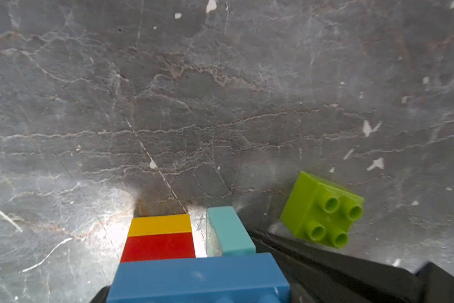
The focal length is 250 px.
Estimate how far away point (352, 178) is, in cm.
15.4
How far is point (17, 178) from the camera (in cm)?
12.2
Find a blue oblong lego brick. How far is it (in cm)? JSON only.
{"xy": [197, 296], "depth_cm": 7.8}
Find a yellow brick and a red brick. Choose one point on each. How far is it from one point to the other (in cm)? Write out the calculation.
Yellow brick: at (159, 223), depth ≈ 12.6 cm
Red brick: at (159, 247), depth ≈ 10.9 cm
Offset in the image plane ≈ 0.6 cm
Depth offset = 12.6 - 10.9 = 1.7 cm
Straight-line distance = √(offset in the image plane² + depth offset²) = √(0.6² + 1.7²) = 1.8 cm
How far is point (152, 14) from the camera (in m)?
0.112
